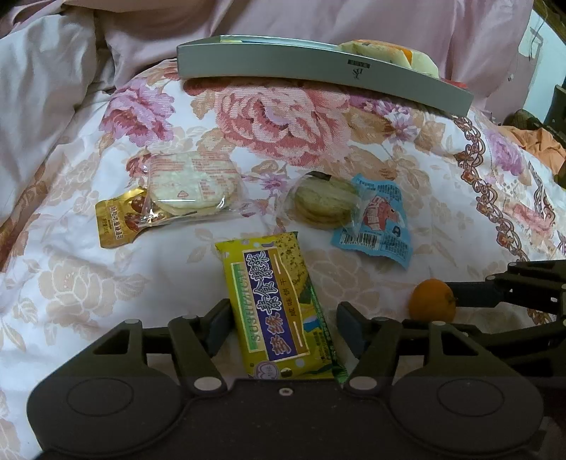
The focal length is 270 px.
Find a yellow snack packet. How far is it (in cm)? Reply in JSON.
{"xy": [283, 336], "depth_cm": 13.5}
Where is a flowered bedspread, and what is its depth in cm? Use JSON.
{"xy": [482, 203], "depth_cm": 26.3}
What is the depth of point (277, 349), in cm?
13.0
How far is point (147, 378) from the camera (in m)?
0.055
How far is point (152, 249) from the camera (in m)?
0.167
